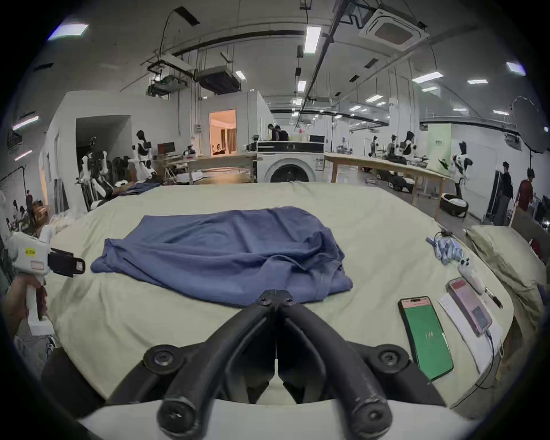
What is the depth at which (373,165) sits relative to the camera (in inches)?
48.77

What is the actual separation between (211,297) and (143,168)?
4.14m

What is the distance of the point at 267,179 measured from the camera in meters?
1.43

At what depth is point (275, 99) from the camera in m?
6.30

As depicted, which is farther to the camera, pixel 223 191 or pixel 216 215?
pixel 223 191

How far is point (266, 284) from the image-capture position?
0.26 m

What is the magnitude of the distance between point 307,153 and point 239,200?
2.867 ft

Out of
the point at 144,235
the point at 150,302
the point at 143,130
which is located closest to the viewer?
the point at 150,302

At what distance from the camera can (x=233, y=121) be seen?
5.67 meters

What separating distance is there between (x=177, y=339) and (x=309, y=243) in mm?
303

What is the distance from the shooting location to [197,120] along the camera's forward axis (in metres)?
5.07

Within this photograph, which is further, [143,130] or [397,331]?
[143,130]

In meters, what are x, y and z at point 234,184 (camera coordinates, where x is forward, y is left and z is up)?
(0.995, 0.258, 0.223)

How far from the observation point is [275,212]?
1.437 ft

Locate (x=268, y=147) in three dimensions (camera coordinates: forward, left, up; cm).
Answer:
(129.6, 5.2, 61.2)

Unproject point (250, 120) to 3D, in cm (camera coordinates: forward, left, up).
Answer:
(536.5, 91.3, 376.8)

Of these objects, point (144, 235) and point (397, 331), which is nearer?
point (397, 331)

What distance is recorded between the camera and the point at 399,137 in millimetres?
4320

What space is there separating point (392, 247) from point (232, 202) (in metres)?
0.60

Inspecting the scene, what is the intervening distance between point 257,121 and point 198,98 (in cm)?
262.5

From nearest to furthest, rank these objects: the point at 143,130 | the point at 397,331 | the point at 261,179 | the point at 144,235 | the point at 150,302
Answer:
the point at 397,331 < the point at 150,302 < the point at 144,235 < the point at 261,179 < the point at 143,130

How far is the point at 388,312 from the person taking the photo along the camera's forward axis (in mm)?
197

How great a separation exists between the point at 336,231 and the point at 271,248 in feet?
0.67
